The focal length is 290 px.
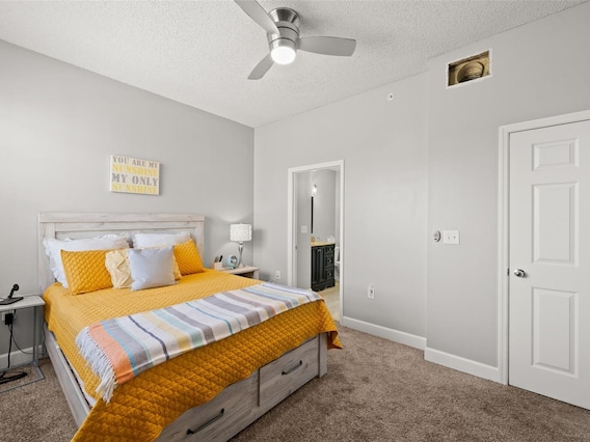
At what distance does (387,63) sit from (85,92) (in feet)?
9.77

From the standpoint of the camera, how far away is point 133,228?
10.6 feet

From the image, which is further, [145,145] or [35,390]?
[145,145]

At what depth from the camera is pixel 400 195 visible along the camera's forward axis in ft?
10.1

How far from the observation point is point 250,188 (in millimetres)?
4609

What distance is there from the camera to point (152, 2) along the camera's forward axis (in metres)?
2.00

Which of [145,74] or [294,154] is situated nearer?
[145,74]

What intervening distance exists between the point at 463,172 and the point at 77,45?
11.5ft

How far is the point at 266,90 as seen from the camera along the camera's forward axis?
333cm

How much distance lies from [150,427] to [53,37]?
2997mm

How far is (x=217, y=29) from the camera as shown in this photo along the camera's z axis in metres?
2.27

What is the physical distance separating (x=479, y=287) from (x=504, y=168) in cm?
99

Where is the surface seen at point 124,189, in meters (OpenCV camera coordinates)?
(-1.85, -0.34, 3.13)

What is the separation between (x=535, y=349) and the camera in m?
2.17

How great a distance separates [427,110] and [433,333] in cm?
212

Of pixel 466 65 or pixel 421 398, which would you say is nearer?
pixel 421 398

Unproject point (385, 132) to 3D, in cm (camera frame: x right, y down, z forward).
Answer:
(101, -98, 321)

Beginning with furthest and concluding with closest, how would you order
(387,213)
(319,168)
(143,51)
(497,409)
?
(319,168) > (387,213) > (143,51) > (497,409)

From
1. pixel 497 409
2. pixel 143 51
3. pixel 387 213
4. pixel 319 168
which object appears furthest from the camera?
pixel 319 168

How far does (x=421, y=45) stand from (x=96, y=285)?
342 cm

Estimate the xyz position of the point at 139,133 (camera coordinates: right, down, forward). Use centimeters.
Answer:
(-176, -99, 328)

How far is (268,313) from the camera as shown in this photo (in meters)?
1.91

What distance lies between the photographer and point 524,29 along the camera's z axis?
2.23 m
